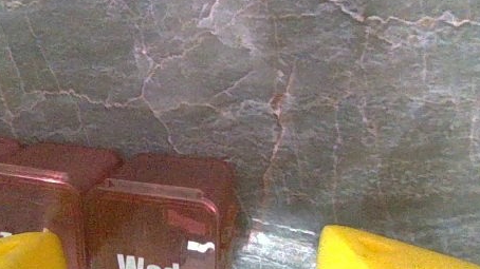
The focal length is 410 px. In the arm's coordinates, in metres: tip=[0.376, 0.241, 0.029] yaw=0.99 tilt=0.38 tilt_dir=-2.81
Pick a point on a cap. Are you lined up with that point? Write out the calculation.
Cap: pixel (161, 217)
Where the gripper would land: (186, 245)
Error right in the picture ≈ -0.001 m
Error up in the picture ≈ 0.012 m
Picture right, in the arm's axes = (cos(yaw), sin(yaw)) = (cos(0.99), sin(0.99)) = (0.549, 0.836)
Picture up, in the arm's axes = (-sin(yaw), cos(yaw)) = (-0.836, 0.549)
Move = error right · picture right + error up · picture up = -0.001 · (0.549, 0.836) + 0.012 · (-0.836, 0.549) = (-0.011, 0.006) m
Target = tip + move = (0.376, 0.241) + (-0.011, 0.006) = (0.365, 0.247) m
Length of the move = √((-0.011)² + 0.006²) = 0.013 m
Lined up (within 0.02 m)? 0.013 < 0.02, so yes
